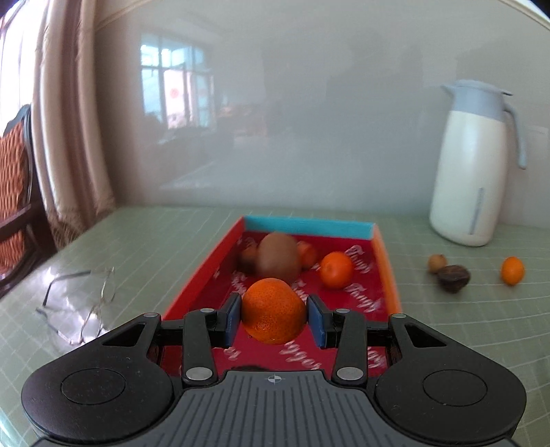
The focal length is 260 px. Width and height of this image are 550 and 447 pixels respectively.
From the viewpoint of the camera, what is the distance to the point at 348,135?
16.84 inches

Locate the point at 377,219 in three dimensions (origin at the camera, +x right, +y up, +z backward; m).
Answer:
(0.183, 0.033, -0.430)

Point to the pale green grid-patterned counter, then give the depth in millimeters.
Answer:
[179, 233], 412 millimeters

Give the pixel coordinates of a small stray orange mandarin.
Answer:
(513, 270)

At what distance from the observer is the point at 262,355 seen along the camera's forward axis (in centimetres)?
20.1

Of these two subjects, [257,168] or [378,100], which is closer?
[378,100]

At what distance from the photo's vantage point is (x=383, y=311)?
0.206 metres

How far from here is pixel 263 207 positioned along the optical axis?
0.530 metres

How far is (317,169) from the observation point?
469 mm

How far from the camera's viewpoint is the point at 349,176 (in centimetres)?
46.1

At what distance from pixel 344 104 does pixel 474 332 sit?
0.405 metres

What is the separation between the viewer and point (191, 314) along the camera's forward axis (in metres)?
0.095

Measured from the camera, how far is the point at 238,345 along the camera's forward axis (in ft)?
0.690

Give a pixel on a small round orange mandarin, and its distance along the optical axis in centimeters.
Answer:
(337,269), 25.9 centimeters

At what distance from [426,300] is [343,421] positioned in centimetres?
25.6

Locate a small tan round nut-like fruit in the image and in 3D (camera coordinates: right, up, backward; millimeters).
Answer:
[437,263], at (203, -32, -276)

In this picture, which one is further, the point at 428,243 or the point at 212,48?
the point at 212,48

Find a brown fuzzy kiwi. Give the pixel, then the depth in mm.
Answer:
(277,257), 261 mm

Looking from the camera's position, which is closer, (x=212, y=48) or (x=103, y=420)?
(x=103, y=420)

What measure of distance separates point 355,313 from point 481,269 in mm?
316

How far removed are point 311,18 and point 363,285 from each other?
455mm

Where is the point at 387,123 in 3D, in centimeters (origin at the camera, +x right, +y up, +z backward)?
(20.3, 20.5, -39.8)
